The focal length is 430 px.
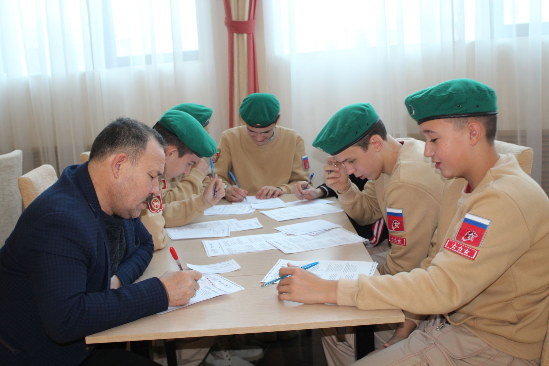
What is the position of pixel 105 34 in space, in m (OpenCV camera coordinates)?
(-1.48, -1.30, 3.78)

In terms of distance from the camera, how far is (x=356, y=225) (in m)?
2.49

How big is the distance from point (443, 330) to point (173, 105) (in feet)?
9.98

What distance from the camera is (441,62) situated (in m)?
3.36

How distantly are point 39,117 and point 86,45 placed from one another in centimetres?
80

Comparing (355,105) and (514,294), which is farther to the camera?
(355,105)

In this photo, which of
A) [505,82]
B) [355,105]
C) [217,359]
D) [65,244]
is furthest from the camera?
[505,82]

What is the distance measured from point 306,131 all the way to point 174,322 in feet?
8.86

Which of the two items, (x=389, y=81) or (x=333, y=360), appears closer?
(x=333, y=360)

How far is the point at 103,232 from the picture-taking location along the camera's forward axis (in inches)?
50.5

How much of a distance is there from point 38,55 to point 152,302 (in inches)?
140

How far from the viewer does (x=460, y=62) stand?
3.34 m

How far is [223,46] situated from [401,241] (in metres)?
2.61

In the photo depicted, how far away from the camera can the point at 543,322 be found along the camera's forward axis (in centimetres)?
122

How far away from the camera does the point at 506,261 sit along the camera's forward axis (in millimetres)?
1139

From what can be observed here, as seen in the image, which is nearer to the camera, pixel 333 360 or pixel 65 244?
pixel 65 244

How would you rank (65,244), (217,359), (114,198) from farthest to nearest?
(217,359) → (114,198) → (65,244)

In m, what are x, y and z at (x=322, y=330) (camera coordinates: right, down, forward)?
(0.20, 0.61, 1.78)

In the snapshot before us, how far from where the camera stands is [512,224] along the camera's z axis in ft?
3.73

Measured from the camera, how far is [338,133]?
1827 mm

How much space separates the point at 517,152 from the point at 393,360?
90 centimetres

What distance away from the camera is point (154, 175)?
1319mm

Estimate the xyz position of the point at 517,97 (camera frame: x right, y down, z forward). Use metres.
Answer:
(1.89, -0.66, 3.34)
